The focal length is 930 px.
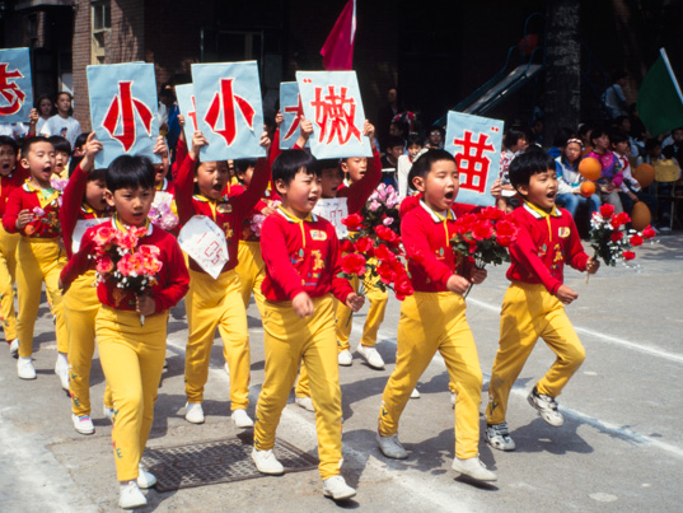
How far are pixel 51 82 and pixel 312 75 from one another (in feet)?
61.2

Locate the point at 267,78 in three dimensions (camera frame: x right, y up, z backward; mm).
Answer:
(-1557, 3756, -19685)

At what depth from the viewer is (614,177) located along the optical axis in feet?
49.0

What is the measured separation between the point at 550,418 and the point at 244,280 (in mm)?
2573

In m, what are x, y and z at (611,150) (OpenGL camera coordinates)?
(4.39, 1.72, -15.26)

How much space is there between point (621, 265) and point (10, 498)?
970cm

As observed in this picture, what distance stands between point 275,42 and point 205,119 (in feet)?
46.0

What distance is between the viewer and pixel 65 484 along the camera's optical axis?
5.20 metres

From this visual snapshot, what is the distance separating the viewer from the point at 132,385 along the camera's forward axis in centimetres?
490

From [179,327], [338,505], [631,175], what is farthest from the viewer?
[631,175]

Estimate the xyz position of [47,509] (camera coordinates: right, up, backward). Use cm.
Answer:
(-154, -132, -486)

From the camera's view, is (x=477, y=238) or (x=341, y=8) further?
(x=341, y=8)

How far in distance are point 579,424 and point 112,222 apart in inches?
135

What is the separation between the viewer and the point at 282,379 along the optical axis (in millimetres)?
5297

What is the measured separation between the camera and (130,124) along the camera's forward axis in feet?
19.9

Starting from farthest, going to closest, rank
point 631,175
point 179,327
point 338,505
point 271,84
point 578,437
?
point 271,84 > point 631,175 > point 179,327 > point 578,437 > point 338,505

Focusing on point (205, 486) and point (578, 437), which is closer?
point (205, 486)

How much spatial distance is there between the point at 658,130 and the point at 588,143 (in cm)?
111

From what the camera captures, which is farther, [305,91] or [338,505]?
[305,91]

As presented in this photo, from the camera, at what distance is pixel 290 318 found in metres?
5.29

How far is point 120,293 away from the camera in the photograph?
4958 millimetres

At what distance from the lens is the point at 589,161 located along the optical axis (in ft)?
47.6

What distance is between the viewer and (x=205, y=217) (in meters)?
6.24
